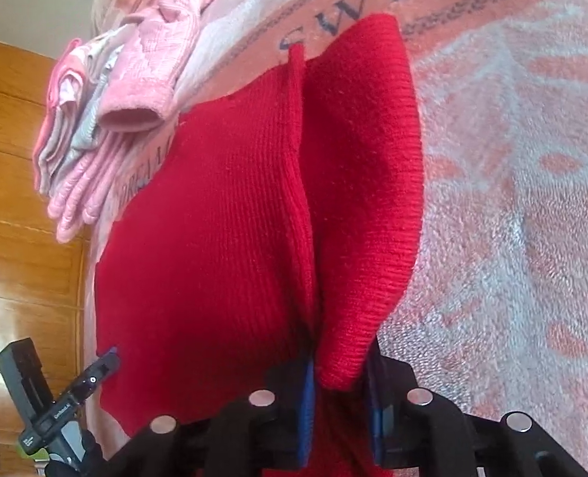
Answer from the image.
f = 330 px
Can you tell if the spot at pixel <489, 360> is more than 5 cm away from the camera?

Yes.

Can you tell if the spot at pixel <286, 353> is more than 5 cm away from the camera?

Yes.

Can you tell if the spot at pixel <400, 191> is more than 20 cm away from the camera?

No.

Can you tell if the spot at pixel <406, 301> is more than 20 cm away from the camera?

No.

